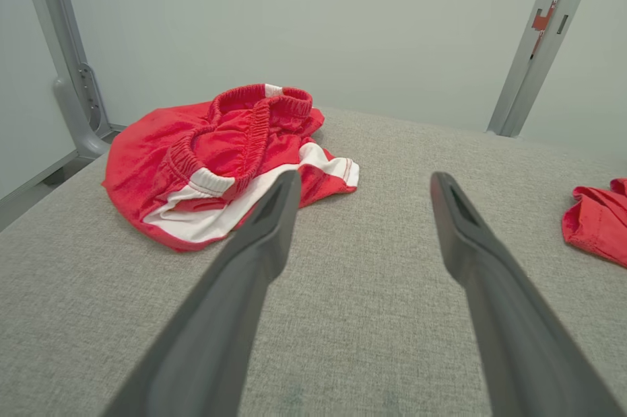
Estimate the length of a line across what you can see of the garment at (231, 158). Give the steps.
Actual size: about 17.9 cm
Opposite edges: (113, 203), (320, 126)
Apparent size = sqrt((320 - 113)^2 + (203 - 126)^2) = 221 px
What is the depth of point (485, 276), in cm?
7.0
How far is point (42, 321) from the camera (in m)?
0.174
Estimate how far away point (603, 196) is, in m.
0.293
